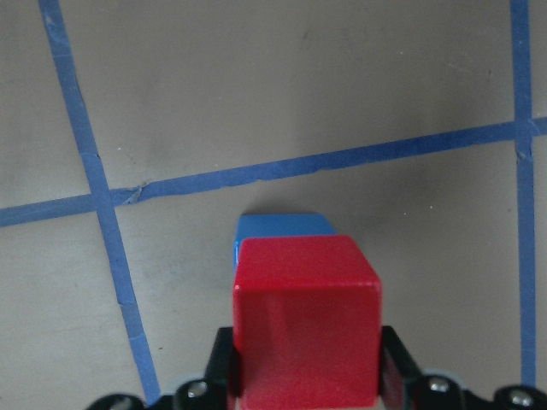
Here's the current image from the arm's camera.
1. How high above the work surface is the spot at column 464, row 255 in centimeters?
0.0
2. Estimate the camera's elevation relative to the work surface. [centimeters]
21.7
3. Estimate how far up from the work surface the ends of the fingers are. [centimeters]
7.4
